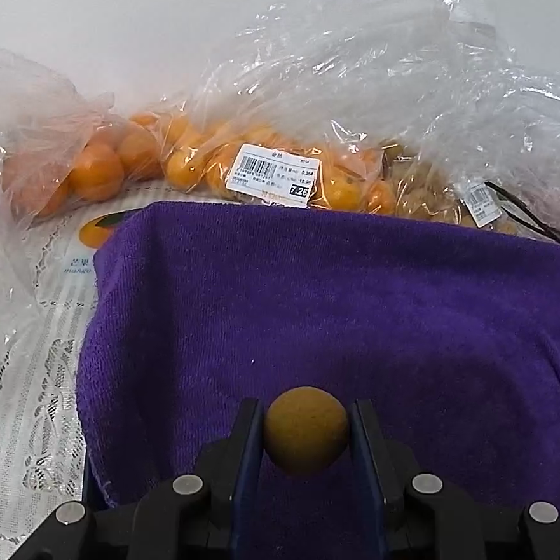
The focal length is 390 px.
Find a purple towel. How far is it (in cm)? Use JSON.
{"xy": [486, 347], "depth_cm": 20.1}
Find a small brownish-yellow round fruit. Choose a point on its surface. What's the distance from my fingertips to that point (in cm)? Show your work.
Where the fingertips would meet: at (304, 412), depth ≈ 13.1 cm
Small brownish-yellow round fruit: at (306, 436), depth ≈ 10.3 cm
Forward = object depth - fingertip depth = 10.3 - 13.1 = -2.8 cm
Right of the fingertips ≈ 0.1 cm
Down from the fingertips ≈ 0.0 cm
Total distance = sqrt(forward^2 + right^2 + down^2) = sqrt((-2.8)^2 + 0.1^2 + 0.0^2) = 2.8 cm
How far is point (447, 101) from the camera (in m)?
0.285
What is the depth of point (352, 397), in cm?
16.5
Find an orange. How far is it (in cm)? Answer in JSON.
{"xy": [97, 172], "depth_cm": 22.3}
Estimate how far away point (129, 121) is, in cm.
25.9
